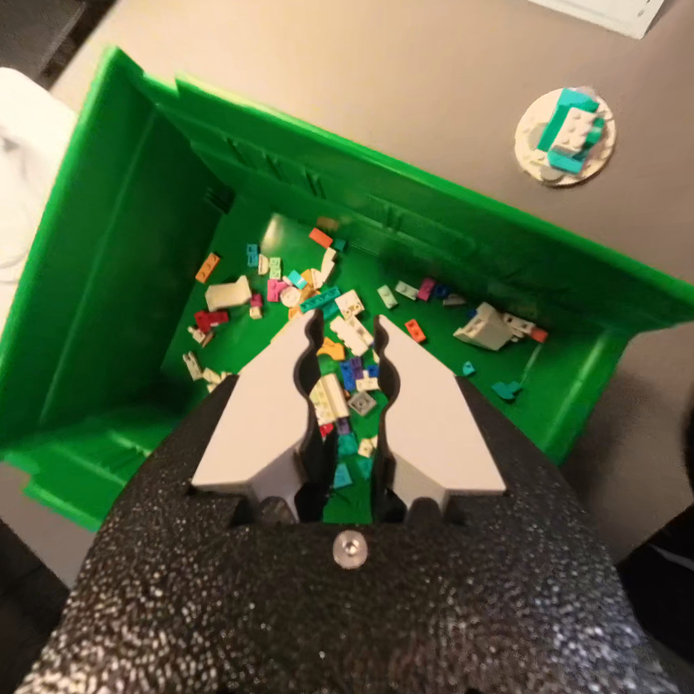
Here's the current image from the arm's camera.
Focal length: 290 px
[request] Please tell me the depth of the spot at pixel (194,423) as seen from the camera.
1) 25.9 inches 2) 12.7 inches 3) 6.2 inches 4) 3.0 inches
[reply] 4
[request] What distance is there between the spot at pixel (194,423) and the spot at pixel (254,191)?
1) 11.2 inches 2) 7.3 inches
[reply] 2
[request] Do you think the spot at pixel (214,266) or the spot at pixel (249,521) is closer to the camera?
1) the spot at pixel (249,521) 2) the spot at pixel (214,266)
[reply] 1
